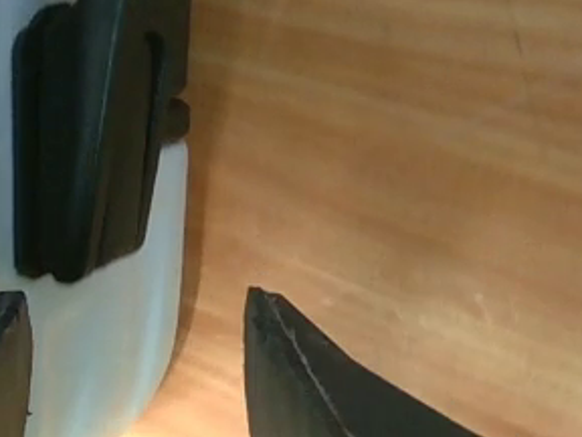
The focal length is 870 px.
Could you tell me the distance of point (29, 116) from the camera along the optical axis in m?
0.138

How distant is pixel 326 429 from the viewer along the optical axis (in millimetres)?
88

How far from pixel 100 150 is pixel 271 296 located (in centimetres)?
3.8

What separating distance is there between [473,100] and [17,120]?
10.2 cm

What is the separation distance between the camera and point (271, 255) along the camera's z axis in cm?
22.0

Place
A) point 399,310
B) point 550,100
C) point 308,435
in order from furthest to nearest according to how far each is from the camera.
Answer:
point 399,310, point 550,100, point 308,435

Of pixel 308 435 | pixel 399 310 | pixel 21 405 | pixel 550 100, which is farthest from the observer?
pixel 399 310

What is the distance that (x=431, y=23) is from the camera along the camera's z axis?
195 mm

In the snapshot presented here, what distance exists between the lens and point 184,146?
204mm

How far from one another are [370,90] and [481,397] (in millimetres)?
74

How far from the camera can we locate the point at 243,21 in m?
0.210

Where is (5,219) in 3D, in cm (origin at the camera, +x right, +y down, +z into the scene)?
(-4.7, 0.0, 13.6)

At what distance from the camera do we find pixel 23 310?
0.451ft

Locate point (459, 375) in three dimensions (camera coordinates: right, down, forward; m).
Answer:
(0.037, 0.036, 0.209)

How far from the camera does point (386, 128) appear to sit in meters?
0.203

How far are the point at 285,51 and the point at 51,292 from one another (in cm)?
8.6

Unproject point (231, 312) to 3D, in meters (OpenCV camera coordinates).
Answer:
(-0.016, 0.024, 0.228)

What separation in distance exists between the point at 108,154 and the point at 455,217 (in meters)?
0.087

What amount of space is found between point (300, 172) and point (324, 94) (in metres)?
0.020

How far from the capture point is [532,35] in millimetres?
188

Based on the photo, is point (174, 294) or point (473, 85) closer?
point (473, 85)

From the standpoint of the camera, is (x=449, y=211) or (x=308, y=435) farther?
(x=449, y=211)

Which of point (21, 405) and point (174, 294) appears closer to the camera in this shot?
point (21, 405)
